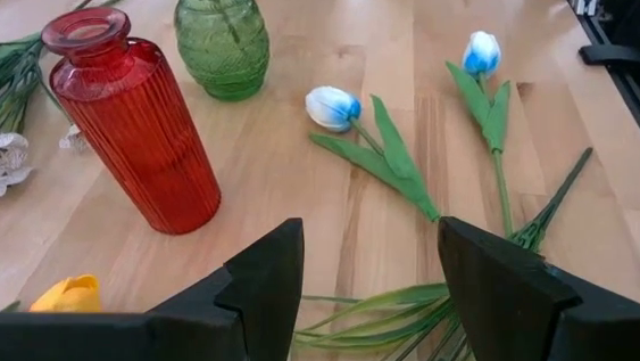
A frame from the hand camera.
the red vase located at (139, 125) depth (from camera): 18.0 cm
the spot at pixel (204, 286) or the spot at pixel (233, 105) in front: the spot at pixel (204, 286)
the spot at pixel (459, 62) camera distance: 35.9 cm
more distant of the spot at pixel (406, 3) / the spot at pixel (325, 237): the spot at pixel (406, 3)
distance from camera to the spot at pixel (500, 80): 33.9 cm
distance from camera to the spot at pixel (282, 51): 38.0 cm
